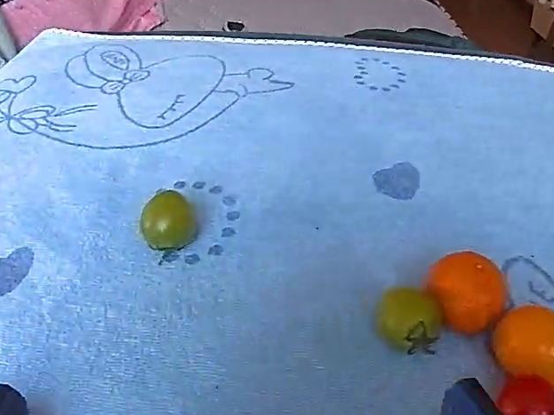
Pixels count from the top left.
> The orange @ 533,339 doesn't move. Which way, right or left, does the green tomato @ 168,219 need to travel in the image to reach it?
right
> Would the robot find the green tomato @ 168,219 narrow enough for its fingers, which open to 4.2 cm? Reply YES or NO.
YES
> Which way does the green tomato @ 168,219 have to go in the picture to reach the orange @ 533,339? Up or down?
down
